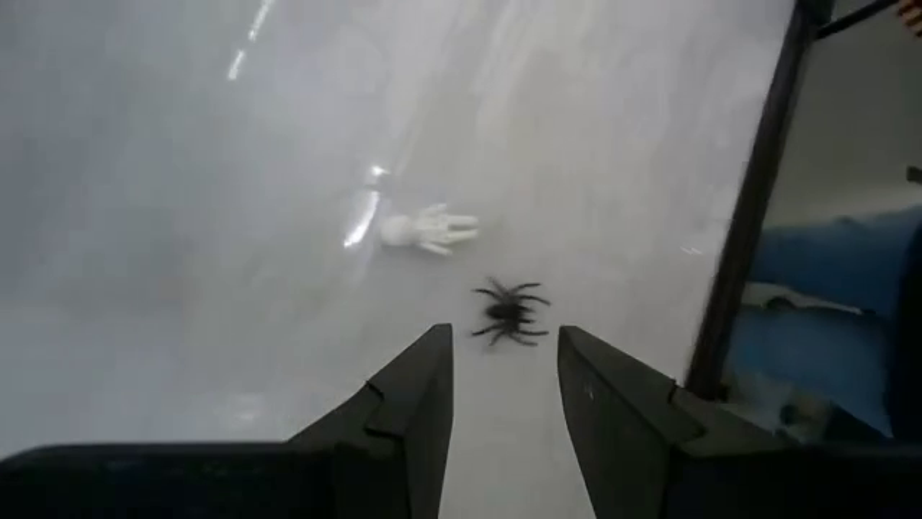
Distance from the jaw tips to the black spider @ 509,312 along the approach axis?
3.0 in.
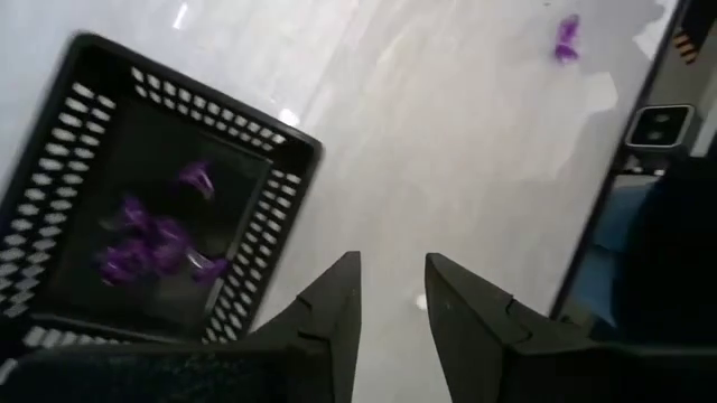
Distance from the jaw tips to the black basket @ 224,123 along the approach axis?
3.9 in.
